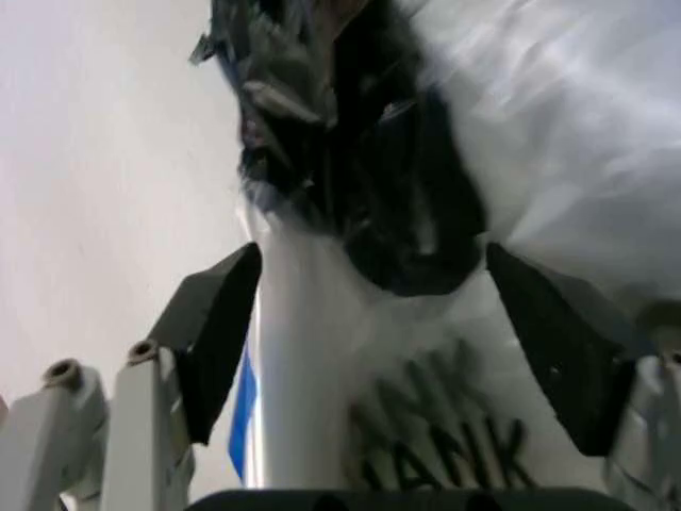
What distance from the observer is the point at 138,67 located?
21.3 cm

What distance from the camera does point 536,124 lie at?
10.4 centimetres

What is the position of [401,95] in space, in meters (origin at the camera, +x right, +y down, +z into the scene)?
(0.022, -0.043, 0.121)

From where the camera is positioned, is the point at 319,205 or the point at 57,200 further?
the point at 57,200

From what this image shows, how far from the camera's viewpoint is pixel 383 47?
0.12 meters

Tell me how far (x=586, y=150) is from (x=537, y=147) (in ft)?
0.04

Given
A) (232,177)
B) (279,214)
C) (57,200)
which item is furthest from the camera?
(57,200)

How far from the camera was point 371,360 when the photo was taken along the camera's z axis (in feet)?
0.54

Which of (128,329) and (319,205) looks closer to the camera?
(319,205)

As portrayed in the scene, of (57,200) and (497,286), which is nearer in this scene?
(497,286)

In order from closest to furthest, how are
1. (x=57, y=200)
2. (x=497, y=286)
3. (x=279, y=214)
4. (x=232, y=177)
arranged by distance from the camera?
1. (x=497, y=286)
2. (x=279, y=214)
3. (x=232, y=177)
4. (x=57, y=200)

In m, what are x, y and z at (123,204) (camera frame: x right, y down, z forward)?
(-0.163, -0.030, 0.262)

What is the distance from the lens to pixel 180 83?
0.659 feet

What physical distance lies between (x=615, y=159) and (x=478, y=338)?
2.52 inches

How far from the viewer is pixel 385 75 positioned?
12.2 cm

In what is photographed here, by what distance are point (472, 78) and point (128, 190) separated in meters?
0.24

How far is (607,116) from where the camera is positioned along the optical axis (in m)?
0.09

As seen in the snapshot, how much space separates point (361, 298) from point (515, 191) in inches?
2.91

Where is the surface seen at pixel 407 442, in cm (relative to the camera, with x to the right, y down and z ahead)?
(3.3, 6.6, 16.6)

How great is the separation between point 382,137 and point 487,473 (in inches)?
4.51

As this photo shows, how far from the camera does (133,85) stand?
0.22 metres

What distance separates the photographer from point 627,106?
0.289 feet

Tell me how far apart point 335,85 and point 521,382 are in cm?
10.6
